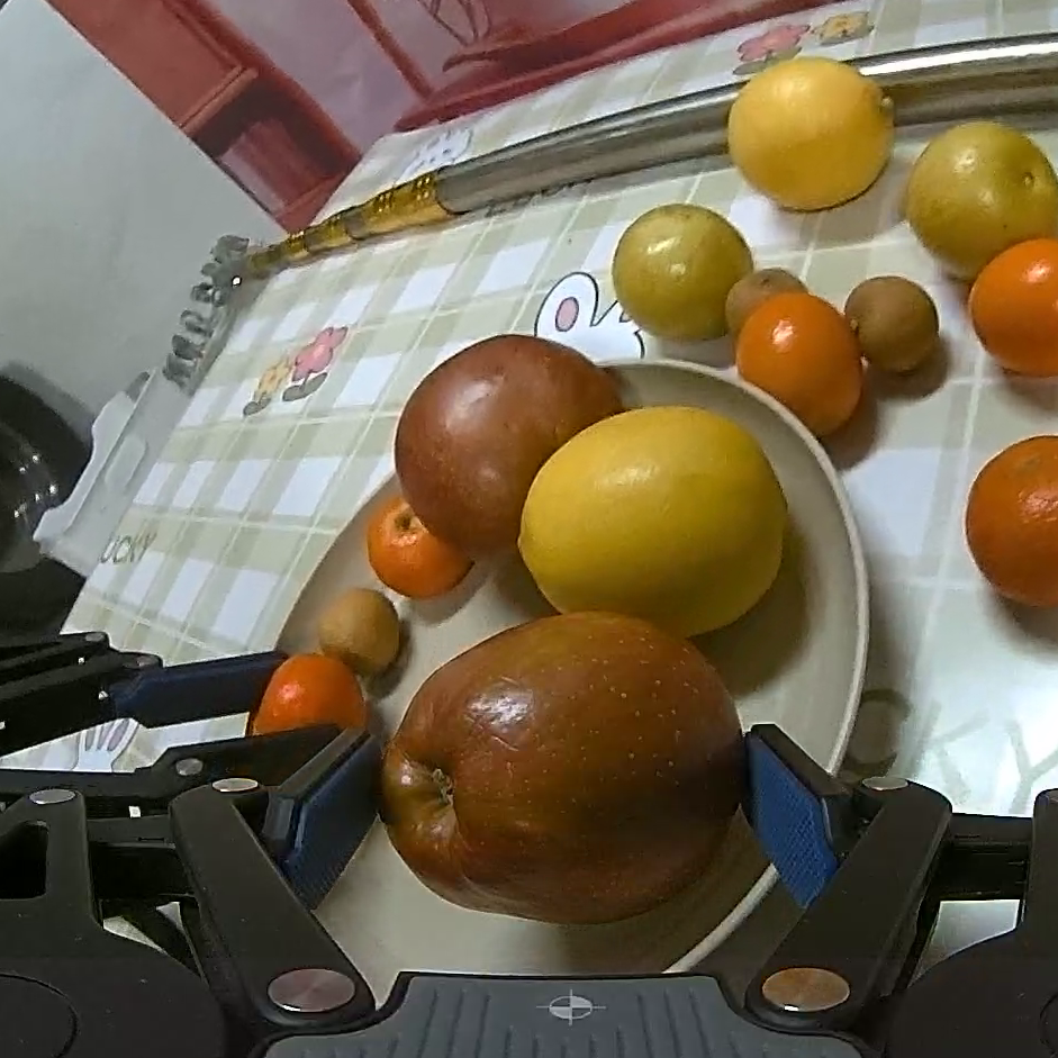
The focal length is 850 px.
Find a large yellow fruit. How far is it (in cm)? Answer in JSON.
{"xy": [658, 515], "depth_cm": 18.1}
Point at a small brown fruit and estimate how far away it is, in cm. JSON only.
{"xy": [889, 312], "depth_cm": 21.6}
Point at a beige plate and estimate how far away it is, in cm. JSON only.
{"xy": [796, 657], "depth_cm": 19.6}
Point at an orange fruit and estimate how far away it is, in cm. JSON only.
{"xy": [1046, 525], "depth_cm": 15.2}
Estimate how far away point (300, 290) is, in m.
0.57
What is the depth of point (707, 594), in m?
0.19
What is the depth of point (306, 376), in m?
0.48
